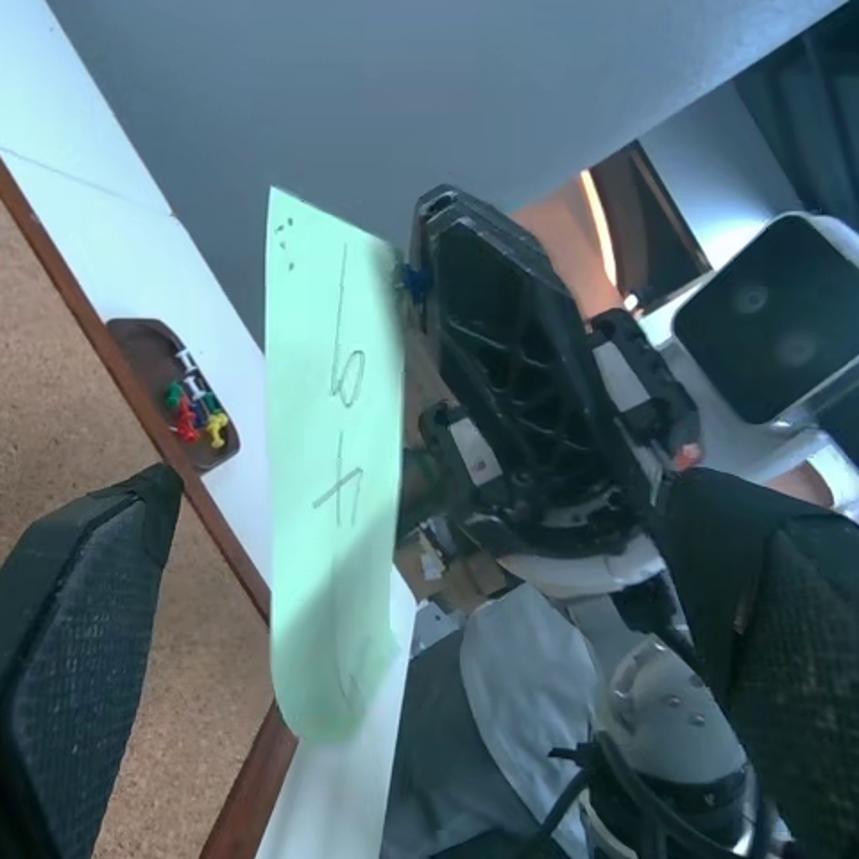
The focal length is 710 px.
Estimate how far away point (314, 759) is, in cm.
31.7
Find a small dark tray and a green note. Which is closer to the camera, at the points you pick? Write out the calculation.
Small dark tray: pixel (149, 344), depth ≈ 37.9 cm
Green note: pixel (335, 407), depth ≈ 11.8 cm
Depths: 11.8 < 37.9
Answer: green note
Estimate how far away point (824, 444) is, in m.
0.174
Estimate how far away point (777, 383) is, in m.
0.162
